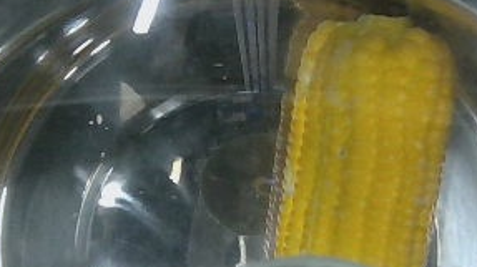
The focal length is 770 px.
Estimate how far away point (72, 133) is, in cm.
25.5
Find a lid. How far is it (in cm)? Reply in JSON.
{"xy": [49, 161], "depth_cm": 25.5}
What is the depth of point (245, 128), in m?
0.282
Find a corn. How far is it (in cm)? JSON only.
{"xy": [366, 133], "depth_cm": 23.1}
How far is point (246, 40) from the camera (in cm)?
25.3
